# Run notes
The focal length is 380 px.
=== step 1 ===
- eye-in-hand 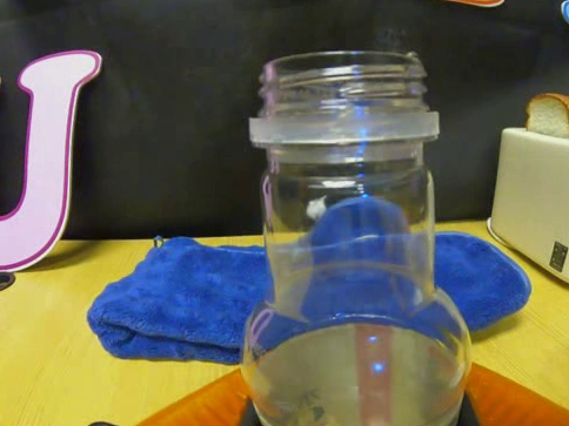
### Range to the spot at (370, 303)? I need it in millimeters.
Close to 78 millimetres.

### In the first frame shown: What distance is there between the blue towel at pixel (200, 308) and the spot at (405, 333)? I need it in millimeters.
208 millimetres or so.

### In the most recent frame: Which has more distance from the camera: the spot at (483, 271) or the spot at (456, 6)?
The spot at (456, 6) lies farther out.

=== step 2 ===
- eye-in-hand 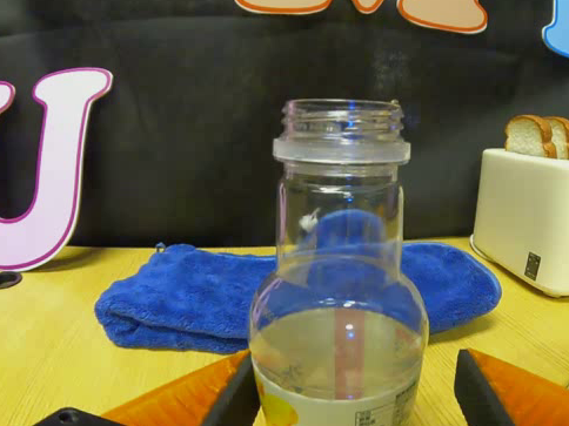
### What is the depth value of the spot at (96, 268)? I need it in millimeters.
The spot at (96, 268) sits about 428 millimetres away.

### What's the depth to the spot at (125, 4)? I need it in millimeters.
The spot at (125, 4) sits about 387 millimetres away.

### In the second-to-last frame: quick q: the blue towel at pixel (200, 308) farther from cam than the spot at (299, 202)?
yes

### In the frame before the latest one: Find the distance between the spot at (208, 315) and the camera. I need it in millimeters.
Roughly 253 millimetres from the viewpoint.

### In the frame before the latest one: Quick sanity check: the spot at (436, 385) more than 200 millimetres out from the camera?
no

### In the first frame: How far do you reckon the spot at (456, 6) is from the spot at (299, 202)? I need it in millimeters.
Around 483 millimetres, point to point.

